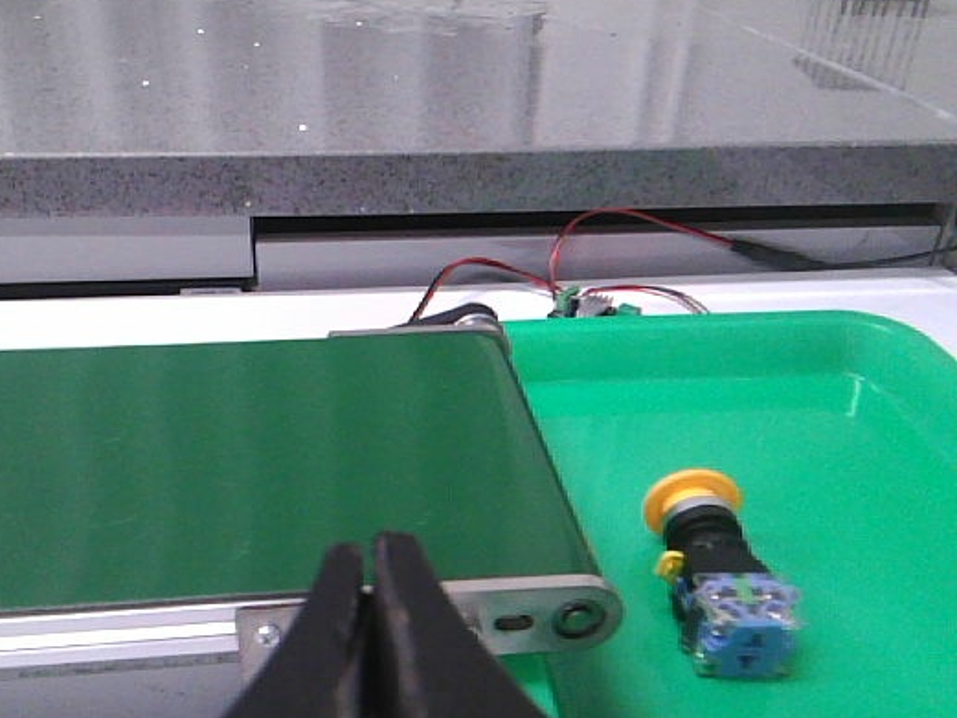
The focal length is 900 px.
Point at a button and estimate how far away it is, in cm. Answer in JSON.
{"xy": [717, 573], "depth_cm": 31.6}
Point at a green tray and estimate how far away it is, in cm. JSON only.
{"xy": [866, 401], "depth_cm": 44.9}
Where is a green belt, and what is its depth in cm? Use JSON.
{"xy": [149, 474], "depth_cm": 31.0}
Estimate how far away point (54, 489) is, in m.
0.30
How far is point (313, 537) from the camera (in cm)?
28.4
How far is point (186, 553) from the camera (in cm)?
27.9
